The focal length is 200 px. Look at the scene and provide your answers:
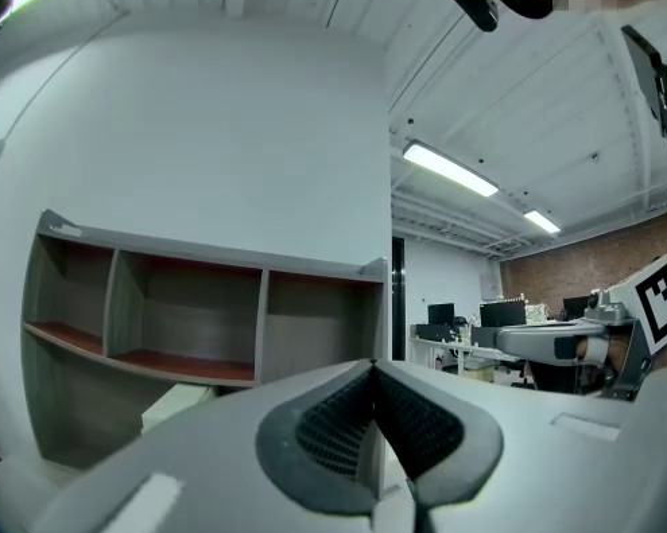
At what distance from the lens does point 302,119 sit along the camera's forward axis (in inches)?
24.97

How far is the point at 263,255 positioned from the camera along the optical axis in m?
0.492

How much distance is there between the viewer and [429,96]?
1.277 meters

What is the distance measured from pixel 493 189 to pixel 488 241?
302.3 cm

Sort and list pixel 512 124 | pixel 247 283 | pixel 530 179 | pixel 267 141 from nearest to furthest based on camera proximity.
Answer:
pixel 247 283
pixel 267 141
pixel 512 124
pixel 530 179

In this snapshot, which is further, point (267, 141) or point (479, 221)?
point (479, 221)

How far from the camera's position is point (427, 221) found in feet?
11.611

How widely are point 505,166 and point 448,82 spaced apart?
1.415 meters

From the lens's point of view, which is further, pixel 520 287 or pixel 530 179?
pixel 520 287

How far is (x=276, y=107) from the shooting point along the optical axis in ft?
2.024

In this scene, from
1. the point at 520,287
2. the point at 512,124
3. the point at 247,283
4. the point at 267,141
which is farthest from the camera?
the point at 520,287

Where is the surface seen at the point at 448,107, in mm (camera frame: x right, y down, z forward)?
(966, -1447, 1318)

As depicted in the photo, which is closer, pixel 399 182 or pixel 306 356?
pixel 306 356

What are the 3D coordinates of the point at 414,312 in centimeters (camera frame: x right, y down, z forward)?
(158.9, 95.0, 376.9)

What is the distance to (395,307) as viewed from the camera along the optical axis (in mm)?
3723

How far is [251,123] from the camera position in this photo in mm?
578

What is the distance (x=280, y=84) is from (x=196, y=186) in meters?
0.551

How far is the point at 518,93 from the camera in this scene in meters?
0.922

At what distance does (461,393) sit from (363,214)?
59.9 centimetres

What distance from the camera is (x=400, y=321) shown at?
3.674 metres

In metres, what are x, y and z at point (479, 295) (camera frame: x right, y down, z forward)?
(3.628, 0.778, 4.260)

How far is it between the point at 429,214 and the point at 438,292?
1.885 m

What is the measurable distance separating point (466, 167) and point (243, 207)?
1.898 m
